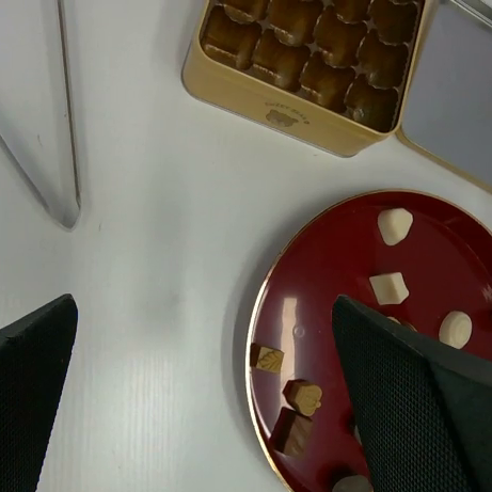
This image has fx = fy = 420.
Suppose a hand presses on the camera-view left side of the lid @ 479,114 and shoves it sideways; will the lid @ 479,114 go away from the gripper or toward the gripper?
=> Away from the gripper.
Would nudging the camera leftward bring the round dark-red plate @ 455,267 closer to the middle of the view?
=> No.
